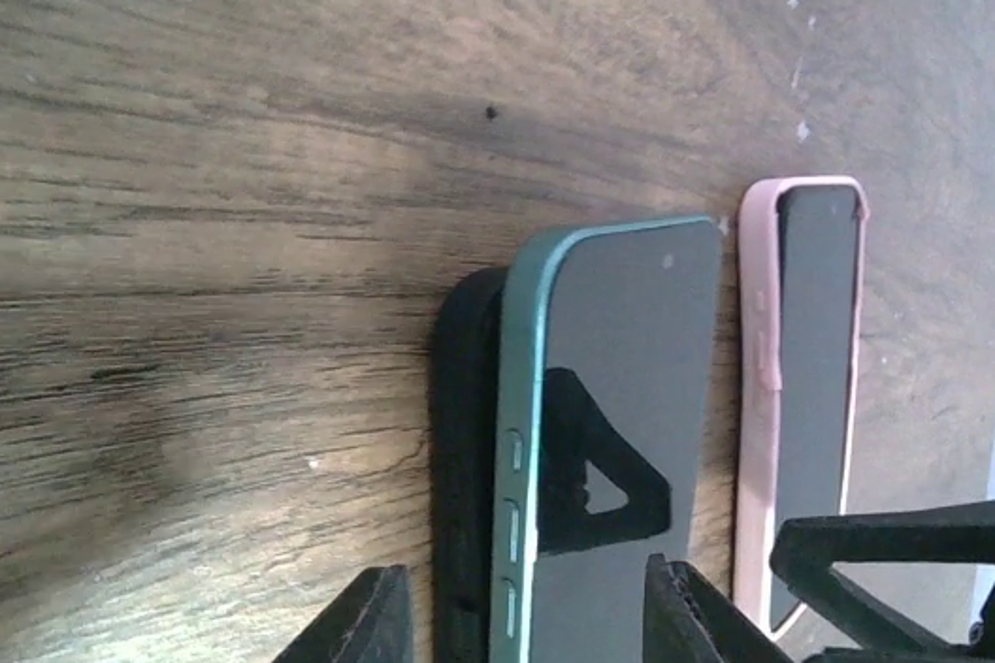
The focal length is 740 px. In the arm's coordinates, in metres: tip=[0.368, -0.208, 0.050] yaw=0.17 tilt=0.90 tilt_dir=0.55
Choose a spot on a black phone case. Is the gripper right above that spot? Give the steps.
Black phone case: at (464, 356)
Going straight down, the gripper lands at: (339, 530)
Gap right in the image ≈ 0.018 m
Gap up in the image ≈ 0.027 m
Image right, in the arm's axes = (cos(yaw), sin(yaw)) = (cos(0.17), sin(0.17)) = (0.986, 0.169)
Image up, in the arm's axes = (-sin(yaw), cos(yaw)) = (-0.169, 0.986)
Move = gap right · image right + gap up · image up = 0.018 · (0.986, 0.169) + 0.027 · (-0.169, 0.986) = (0.013, 0.030) m
Goal = tip + move = (0.368, -0.208) + (0.013, 0.030) = (0.381, -0.178) m
Distance to move = √(0.013² + 0.030²) = 0.033 m
Lined up (within 0.02 m)? 0.033 ≥ 0.02, so no
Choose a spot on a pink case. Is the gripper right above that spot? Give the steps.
Pink case: at (756, 215)
Going straight down, the gripper lands at: (339, 530)
Gap right in the image ≈ 0.141 m
Gap up in the image ≈ 0.053 m
Image right, in the arm's axes = (cos(yaw), sin(yaw)) = (cos(0.17), sin(0.17)) = (0.986, 0.169)
Image up, in the arm's axes = (-sin(yaw), cos(yaw)) = (-0.169, 0.986)
Move = gap right · image right + gap up · image up = 0.141 · (0.986, 0.169) + 0.053 · (-0.169, 0.986) = (0.130, 0.076) m
Goal = tip + move = (0.368, -0.208) + (0.130, 0.076) = (0.498, -0.132) m
Distance to move = √(0.130² + 0.076²) = 0.151 m
Lined up (within 0.02 m)? 0.151 ≥ 0.02, so no
